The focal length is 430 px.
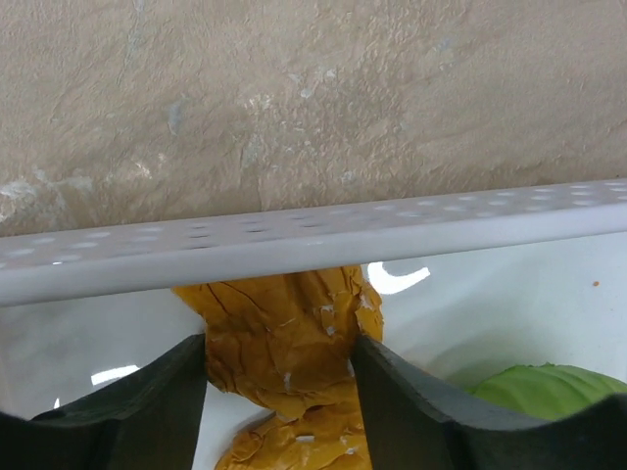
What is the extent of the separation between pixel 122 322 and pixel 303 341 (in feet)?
0.21

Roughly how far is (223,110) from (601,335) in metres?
0.19

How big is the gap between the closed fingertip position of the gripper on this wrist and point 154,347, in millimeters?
45

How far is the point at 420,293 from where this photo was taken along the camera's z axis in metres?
0.17

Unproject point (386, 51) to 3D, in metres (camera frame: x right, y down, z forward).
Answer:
(0.025, -0.064, 0.150)

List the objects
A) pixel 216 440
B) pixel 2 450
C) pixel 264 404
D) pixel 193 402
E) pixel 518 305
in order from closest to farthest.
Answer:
pixel 2 450 < pixel 193 402 < pixel 264 404 < pixel 216 440 < pixel 518 305

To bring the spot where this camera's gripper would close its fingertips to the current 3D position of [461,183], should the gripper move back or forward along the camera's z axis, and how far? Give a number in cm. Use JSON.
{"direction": "forward", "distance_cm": 2.2}

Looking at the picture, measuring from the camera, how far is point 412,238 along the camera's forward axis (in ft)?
0.25

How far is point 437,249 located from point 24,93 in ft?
0.42

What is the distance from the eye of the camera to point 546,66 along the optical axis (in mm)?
167

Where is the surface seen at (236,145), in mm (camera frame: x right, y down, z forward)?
(-26, -30, 143)

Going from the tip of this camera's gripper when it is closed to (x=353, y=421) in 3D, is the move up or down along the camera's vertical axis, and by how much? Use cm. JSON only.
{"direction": "down", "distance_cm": 2.7}

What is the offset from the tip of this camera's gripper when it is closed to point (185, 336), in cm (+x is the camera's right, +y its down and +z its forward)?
(-3.4, -0.2, 0.4)

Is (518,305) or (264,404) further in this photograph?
(518,305)

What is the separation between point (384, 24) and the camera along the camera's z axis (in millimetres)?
148

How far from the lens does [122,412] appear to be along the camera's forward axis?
0.235 ft

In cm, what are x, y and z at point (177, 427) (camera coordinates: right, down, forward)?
(-3.3, 4.6, 9.9)

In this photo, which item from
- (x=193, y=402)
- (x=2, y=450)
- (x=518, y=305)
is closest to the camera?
(x=2, y=450)

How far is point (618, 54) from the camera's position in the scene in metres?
0.17

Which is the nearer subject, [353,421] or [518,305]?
[353,421]

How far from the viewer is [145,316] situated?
5.65 inches

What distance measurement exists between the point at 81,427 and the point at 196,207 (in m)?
0.10

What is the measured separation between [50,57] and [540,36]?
0.17 m

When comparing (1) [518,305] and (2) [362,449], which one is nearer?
(2) [362,449]

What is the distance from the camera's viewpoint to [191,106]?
137 mm

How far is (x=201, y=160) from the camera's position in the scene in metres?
0.14
